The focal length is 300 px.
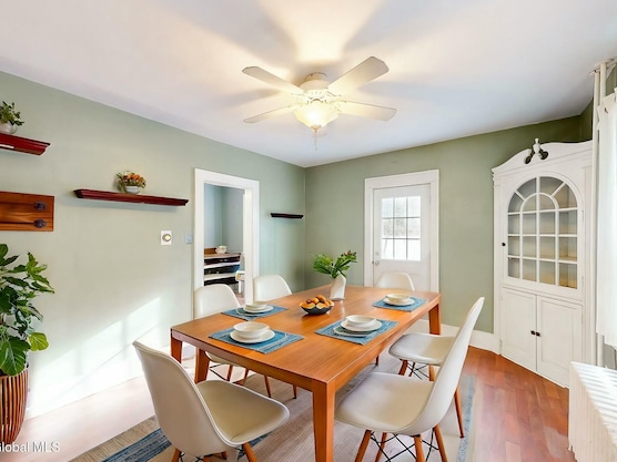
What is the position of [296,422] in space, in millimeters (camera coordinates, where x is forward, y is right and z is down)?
(2075, -84, 1343)

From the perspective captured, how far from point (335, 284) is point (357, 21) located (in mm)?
1718

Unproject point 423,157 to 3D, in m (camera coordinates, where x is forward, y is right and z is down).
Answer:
(3.84, 1.46, -0.93)

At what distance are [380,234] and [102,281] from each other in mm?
3301

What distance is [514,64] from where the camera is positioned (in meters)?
2.02

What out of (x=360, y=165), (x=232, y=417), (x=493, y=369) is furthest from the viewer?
(x=360, y=165)

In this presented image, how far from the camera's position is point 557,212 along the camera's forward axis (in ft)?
9.09

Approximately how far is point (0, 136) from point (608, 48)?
3861mm

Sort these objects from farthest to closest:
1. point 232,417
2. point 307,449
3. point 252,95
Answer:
point 252,95
point 307,449
point 232,417

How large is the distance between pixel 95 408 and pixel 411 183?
13.0 ft

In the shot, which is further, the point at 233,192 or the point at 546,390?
the point at 233,192

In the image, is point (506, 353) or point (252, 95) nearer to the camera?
point (252, 95)

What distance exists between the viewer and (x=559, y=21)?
1628 mm

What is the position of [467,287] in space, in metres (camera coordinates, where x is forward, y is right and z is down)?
(3.54, 1.86, 0.67)

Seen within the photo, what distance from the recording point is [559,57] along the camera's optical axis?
6.41ft

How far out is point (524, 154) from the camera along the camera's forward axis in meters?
2.96

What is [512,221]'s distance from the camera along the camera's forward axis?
3.21 metres

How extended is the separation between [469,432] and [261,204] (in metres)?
3.27

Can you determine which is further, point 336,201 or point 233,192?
point 233,192

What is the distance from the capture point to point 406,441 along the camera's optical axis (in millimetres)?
1891

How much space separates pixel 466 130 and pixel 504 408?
265cm

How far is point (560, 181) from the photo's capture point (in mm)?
2742

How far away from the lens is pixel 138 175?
2.72 m
